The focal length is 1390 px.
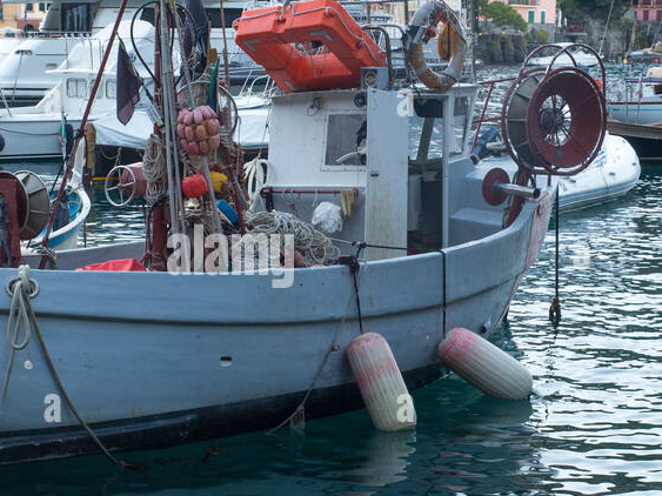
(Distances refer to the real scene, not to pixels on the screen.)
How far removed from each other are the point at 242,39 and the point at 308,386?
385 cm

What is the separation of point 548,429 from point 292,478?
3049mm

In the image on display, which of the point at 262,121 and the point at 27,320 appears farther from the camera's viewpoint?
the point at 262,121

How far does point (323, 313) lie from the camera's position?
12530 mm

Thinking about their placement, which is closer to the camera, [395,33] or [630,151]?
[395,33]

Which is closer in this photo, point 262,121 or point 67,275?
point 67,275

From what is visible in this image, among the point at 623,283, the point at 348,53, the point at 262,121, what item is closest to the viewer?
the point at 348,53

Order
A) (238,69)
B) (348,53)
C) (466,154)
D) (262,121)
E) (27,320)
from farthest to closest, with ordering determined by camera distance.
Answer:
(238,69) > (262,121) > (466,154) > (348,53) > (27,320)

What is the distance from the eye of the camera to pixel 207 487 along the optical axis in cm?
1132

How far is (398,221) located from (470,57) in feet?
7.51

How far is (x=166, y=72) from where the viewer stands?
1149cm

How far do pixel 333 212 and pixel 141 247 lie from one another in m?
2.02

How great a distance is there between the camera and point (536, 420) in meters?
13.8

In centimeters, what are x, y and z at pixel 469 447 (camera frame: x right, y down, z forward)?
(128, 185, 1292)

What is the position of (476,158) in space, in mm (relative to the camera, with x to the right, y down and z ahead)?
(1833, -1132, 17781)

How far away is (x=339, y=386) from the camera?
42.7ft

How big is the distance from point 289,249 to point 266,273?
34.6 inches

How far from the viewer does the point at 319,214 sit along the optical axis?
46.0 feet

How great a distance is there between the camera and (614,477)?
39.5ft

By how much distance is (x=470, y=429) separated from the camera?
44.3 ft

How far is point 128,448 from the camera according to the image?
11607 mm

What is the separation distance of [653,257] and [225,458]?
44.6ft

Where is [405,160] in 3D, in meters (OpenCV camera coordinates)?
(0.75, -0.89, 14.23)
